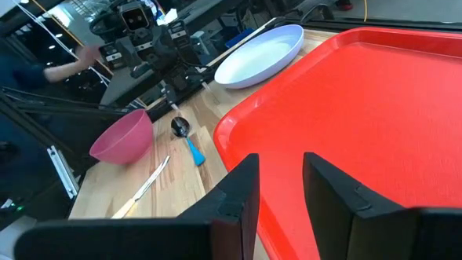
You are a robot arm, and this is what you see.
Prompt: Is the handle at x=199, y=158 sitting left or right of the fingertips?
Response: left

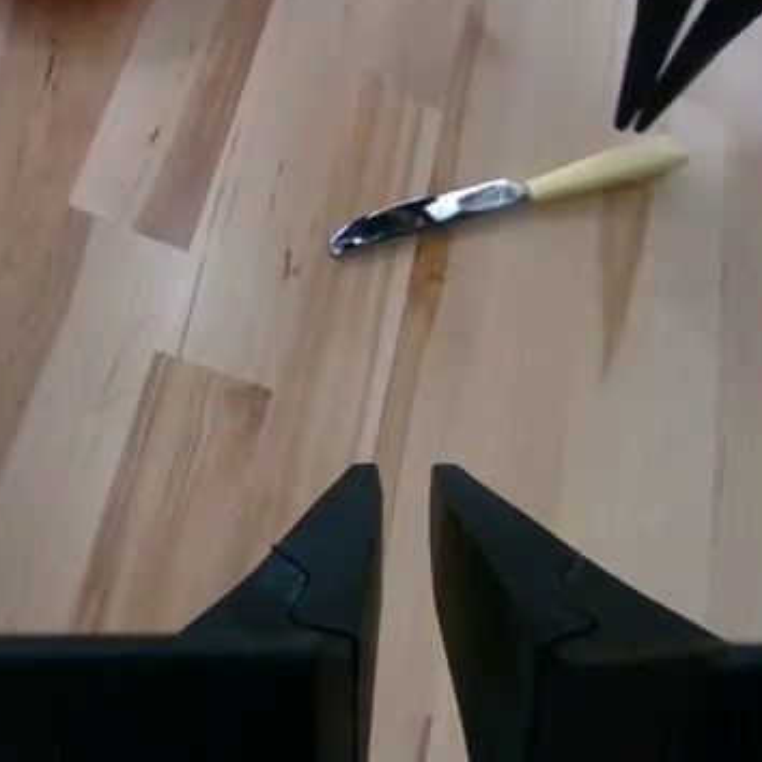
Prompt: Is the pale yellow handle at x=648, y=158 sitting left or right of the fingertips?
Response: right

